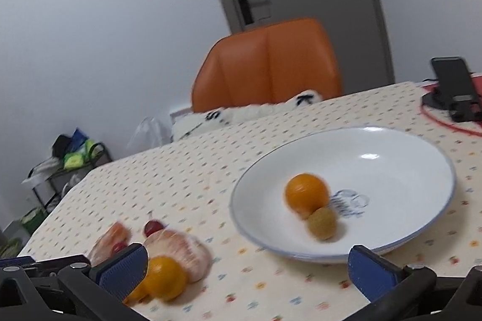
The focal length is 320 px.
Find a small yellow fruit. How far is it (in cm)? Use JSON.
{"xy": [322, 223], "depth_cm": 24.5}
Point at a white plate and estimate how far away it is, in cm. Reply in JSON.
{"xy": [389, 181], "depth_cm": 29.3}
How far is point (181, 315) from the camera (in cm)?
23.2
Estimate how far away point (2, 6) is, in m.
1.457
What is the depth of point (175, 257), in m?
0.281
